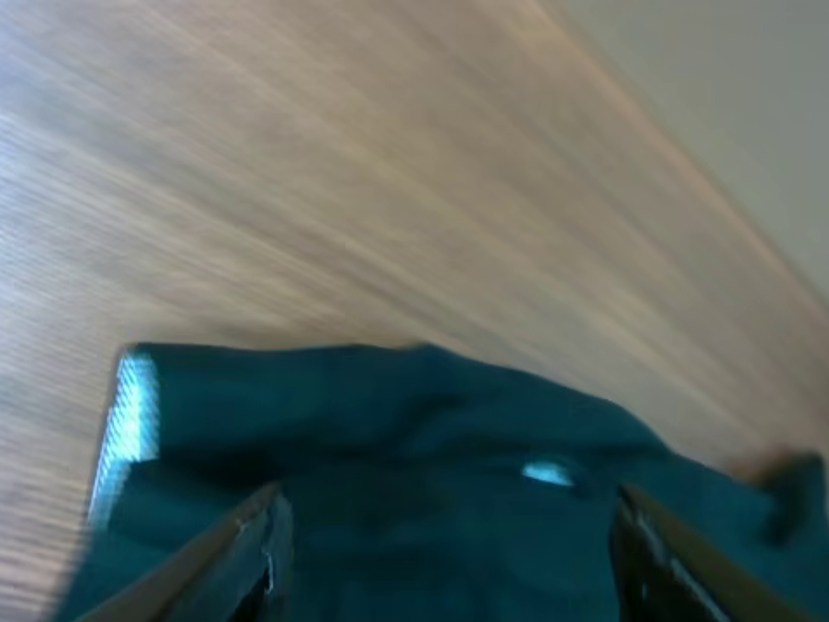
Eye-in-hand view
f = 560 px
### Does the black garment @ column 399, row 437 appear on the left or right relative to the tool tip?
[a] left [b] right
a

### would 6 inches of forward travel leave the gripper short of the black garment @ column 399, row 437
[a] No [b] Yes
a

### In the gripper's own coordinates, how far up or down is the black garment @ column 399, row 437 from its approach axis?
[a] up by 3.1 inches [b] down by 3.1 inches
b

